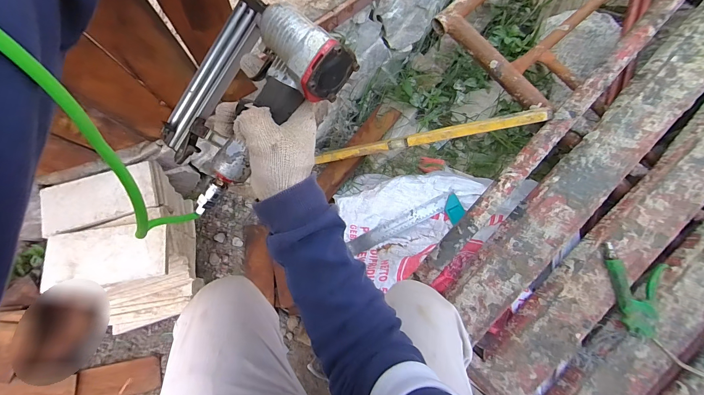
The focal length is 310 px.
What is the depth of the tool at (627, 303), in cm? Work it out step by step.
Edge pixels: (604, 243), (653, 337)
True span across the line of sight ~ 18.1 cm
Span in pixels = sqrt((653 - 604)**2 + (337 - 243)**2) = 106 px
Depth = focal length * true span / span in pixels = 310 * 18.1 / 106 = 52.9 cm
